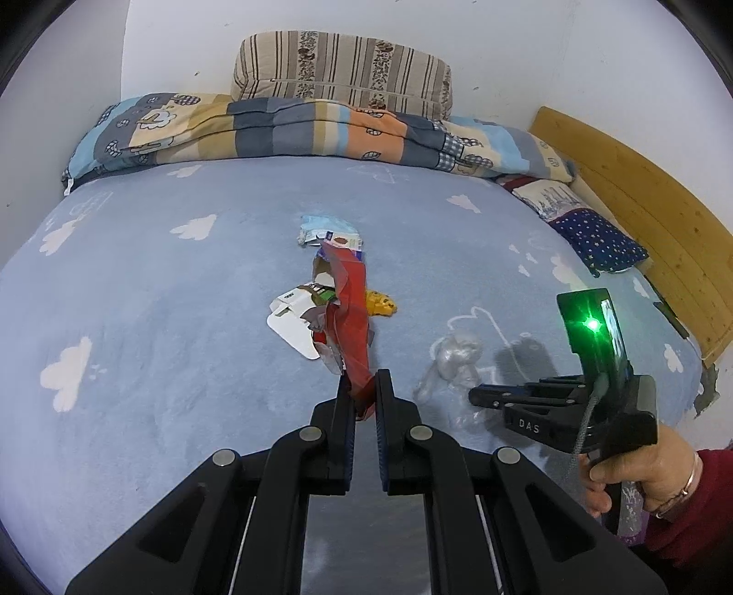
Q1. farther from camera: the surface at (341, 137) or the red bag at (350, 315)?
A1. The surface at (341, 137).

Q2. Find out if the surface at (432, 464) is farther than 30mm from the camera
A2. Yes.

Q3. From the camera, how far is the surface at (163, 161)?
A3. 556mm.

Q4. Which one is deeper in the image, the surface at (277, 81) or the surface at (309, 260)?
A4. The surface at (277, 81).

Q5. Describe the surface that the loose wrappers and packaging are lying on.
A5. They are on a bed covered with a blue-grey sheet that has white cloud-like shapes.

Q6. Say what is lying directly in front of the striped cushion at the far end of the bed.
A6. A folded, multicoloured patterned blanket lies in front of the striped cushion.

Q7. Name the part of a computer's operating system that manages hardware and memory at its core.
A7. The kernel.

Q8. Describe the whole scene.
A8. A black two-fingered gripper is holding a crumpled red item above a bed with a blue-grey sheet, where several pieces of packaging lie. A patterned blanket and a striped cushion are at the far end, and a dark blue and white pillow is near the wooden panel on the right. At the lower right, a hand holds another black device with a glowing green light.

